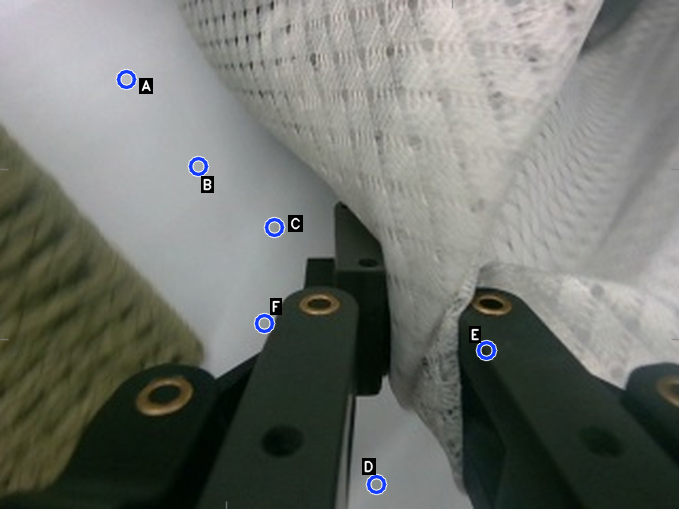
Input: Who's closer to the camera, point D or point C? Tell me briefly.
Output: Going with point D.
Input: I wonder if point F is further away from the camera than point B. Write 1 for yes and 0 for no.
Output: 0
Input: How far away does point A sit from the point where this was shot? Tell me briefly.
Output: About 22.0 centimeters from the camera.
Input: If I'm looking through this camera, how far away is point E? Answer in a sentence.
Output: That's 6.5 centimeters.
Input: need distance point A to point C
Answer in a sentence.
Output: It comes to 11.7 centimeters.
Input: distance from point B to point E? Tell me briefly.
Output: roughly 15.4 centimeters
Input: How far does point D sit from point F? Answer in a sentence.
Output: It's about 5.9 centimeters.
